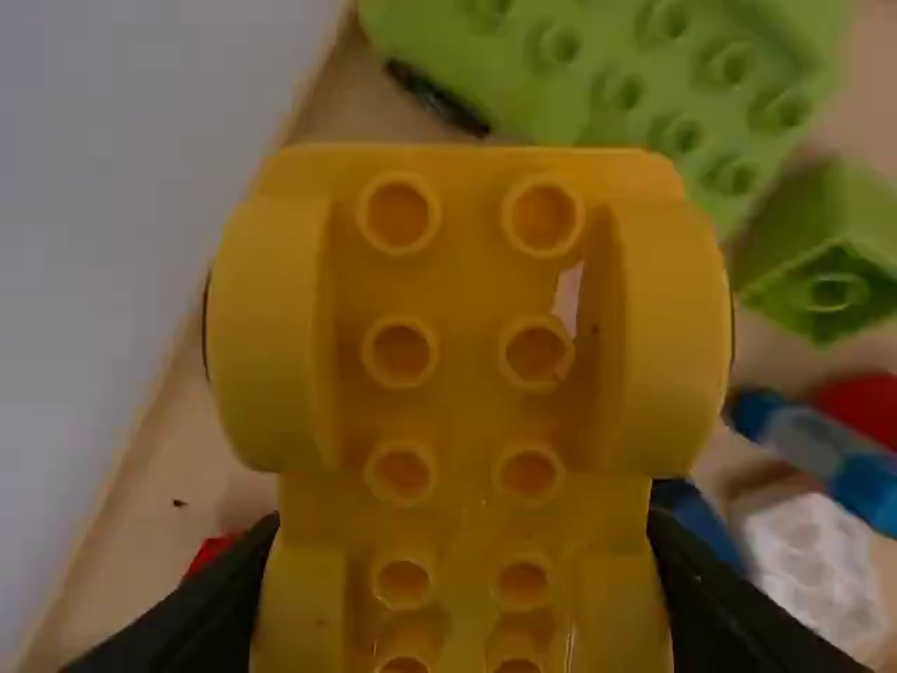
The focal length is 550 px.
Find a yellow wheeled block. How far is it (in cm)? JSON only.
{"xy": [468, 342], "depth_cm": 7.0}
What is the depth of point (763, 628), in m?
0.061
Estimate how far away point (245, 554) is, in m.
0.077
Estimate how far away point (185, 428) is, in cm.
15.9
